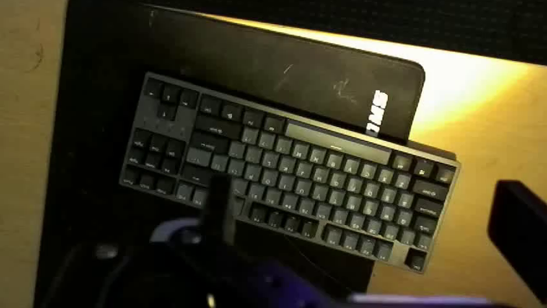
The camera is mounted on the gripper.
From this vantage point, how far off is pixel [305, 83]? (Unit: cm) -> It's about 52.4 cm away.
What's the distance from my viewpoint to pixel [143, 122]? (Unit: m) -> I'd say 0.540 m.
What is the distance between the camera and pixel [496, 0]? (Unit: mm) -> 1185 mm from the camera.
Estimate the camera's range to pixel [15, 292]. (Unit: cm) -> I'd say 62.4 cm.
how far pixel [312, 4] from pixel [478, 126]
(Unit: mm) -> Estimated: 831 mm.
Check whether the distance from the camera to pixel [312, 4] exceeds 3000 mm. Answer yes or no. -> no
